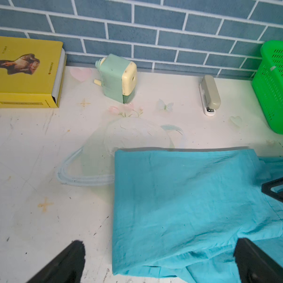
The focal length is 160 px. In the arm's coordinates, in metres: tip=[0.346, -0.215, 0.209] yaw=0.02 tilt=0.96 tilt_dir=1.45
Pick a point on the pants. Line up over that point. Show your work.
Pants: pixel (184, 195)
Spot straight below the gripper: (140, 236)
Error right in the image ≈ 0.078 m
Error up in the image ≈ 0.062 m
Image right, in the arm's axes = (cos(yaw), sin(yaw)) = (cos(0.02), sin(0.02)) = (1.000, 0.020)
Image up, in the arm's axes = (-sin(yaw), cos(yaw)) = (-0.020, 1.000)
Move = error right × image right + error up × image up = 0.078 × (1.000, 0.020) + 0.062 × (-0.020, 1.000) = (0.077, 0.064) m
Target = tip + move = (0.346, -0.215) + (0.077, 0.064) = (0.423, -0.151) m
Distance to move = √(0.077² + 0.064²) = 0.100 m
Lined up before the move (within 0.02 m)? 0.100 ≥ 0.02, so no
